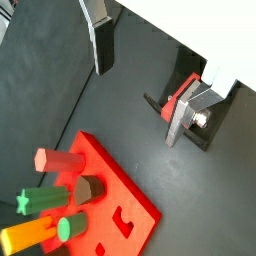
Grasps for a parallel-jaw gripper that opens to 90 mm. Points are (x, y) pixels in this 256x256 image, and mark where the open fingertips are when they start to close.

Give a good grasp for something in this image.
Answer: [[73, 244], [77, 204]]

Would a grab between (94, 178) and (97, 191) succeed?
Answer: No

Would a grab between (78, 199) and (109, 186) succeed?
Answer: Yes

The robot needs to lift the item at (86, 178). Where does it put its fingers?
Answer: [[87, 208], [95, 172]]

